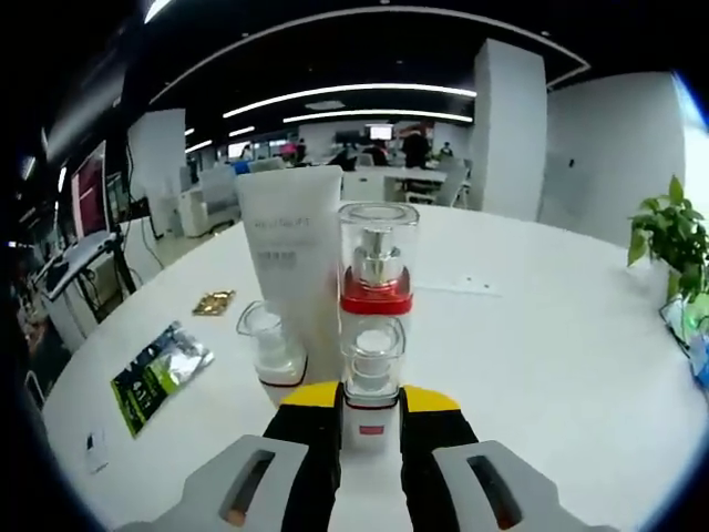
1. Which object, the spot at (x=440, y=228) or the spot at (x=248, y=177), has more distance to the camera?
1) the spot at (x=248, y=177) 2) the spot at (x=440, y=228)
2
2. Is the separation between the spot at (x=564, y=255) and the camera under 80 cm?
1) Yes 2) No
1
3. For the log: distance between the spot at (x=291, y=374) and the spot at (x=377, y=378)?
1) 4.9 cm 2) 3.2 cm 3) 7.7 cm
1
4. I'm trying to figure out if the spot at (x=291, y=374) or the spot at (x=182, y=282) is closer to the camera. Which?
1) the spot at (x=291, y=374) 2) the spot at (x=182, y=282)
1
